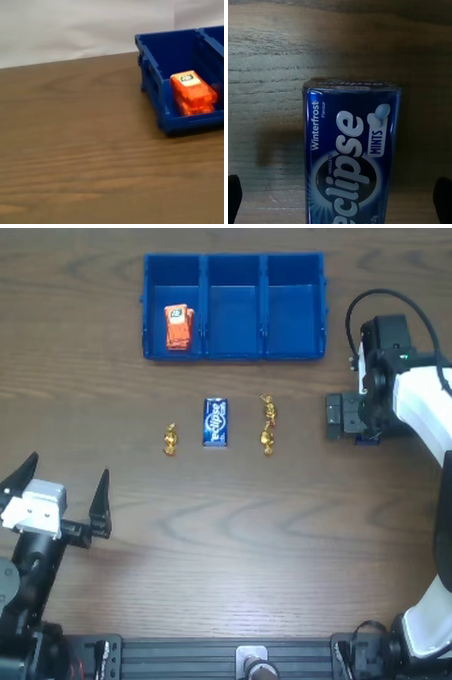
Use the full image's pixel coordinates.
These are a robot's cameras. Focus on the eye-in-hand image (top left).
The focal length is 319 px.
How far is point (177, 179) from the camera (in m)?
0.337
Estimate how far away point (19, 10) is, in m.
0.553
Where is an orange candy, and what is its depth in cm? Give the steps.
Pixel: (193, 92)
Opposite edges: (175, 98), (211, 88)
Span in the image = sqrt((211 - 175)^2 + (98 - 88)^2) = 37 px
True span: about 4.8 cm
Distance = focal length * true span / span in the image = 319 * 4.8 / 37 = 41.4 cm
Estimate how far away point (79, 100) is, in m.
0.486
